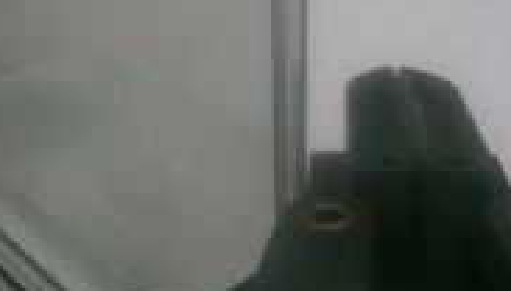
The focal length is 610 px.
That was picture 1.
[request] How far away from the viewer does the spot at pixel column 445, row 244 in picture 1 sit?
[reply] 7.7 cm
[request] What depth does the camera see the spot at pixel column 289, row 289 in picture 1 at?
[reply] 6.3 cm
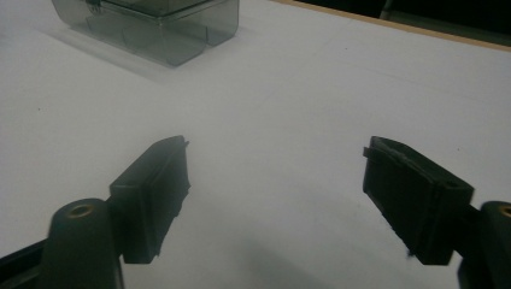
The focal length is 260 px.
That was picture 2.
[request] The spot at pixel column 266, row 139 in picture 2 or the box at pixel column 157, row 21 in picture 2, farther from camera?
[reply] The box at pixel column 157, row 21 in picture 2
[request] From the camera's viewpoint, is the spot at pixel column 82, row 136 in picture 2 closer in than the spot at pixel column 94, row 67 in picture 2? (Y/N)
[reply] Y
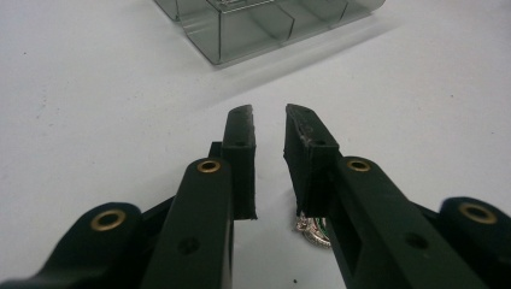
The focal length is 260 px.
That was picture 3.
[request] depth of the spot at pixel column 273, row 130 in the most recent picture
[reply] 16.1 cm
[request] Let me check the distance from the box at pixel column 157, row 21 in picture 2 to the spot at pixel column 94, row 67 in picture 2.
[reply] 8.5 cm
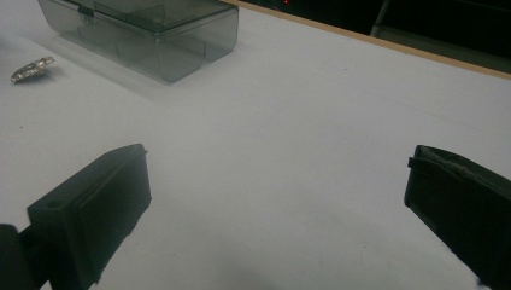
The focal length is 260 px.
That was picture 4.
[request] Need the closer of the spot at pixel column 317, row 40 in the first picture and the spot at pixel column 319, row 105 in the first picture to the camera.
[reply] The spot at pixel column 319, row 105 in the first picture
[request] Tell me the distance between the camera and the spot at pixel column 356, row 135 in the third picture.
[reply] 16.7 cm
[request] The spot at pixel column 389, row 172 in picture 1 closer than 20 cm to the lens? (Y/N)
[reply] Y
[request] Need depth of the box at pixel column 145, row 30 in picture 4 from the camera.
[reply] 21.7 cm
